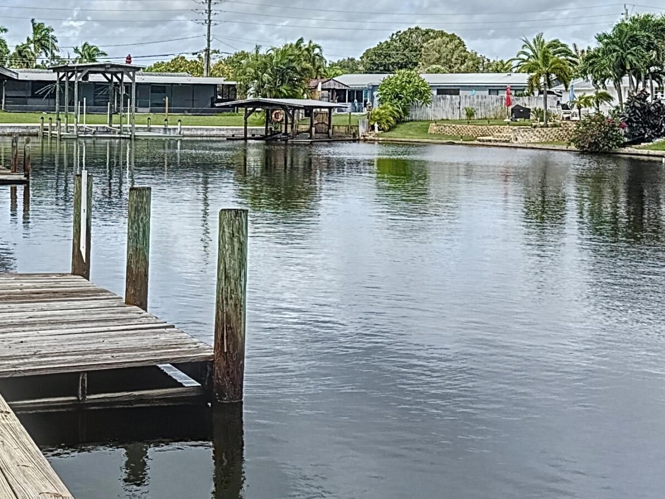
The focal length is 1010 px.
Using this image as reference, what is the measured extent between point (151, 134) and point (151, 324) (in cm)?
4913

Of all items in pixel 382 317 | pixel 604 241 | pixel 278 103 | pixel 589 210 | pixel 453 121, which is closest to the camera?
pixel 382 317

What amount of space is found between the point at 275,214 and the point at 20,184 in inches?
236

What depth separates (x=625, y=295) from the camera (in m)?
15.7

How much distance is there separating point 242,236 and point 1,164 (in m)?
20.3

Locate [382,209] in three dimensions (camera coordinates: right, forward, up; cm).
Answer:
(116, 2556, 104)

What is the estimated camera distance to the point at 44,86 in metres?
70.3

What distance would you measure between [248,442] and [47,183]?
22.5 meters

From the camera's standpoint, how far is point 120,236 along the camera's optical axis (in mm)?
19631

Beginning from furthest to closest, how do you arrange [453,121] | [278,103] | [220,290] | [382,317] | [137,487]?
[453,121]
[278,103]
[382,317]
[220,290]
[137,487]

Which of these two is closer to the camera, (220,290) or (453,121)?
(220,290)

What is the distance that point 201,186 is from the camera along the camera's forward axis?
30060 millimetres

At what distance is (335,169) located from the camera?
38.4 metres

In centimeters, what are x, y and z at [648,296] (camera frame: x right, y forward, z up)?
(443, 1570, -61)

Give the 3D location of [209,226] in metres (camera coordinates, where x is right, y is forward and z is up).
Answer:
(-2.63, 21.30, 0.48)

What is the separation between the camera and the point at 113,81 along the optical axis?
43.9 metres

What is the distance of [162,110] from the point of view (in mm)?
73918

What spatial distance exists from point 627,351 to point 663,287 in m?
4.45

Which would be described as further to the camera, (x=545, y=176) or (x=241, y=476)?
(x=545, y=176)

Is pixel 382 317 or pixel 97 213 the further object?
pixel 97 213

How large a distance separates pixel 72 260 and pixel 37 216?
745 centimetres

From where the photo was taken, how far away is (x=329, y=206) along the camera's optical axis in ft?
84.3

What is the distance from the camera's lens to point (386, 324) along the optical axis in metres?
13.2
